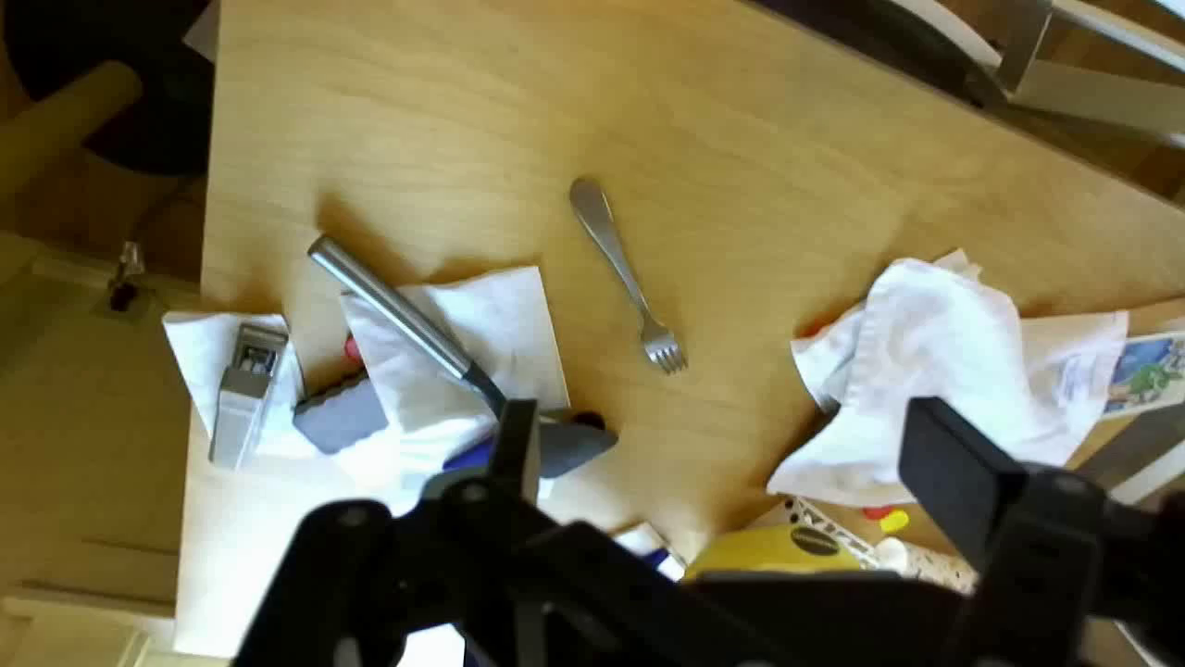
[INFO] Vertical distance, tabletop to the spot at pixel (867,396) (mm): 43
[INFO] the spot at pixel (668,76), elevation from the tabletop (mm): 0
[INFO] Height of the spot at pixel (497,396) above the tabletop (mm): 22
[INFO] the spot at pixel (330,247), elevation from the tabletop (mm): 17
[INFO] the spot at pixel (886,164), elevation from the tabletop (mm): 0
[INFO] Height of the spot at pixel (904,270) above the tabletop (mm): 18
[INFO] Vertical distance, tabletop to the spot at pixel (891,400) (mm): 42
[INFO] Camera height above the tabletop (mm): 473
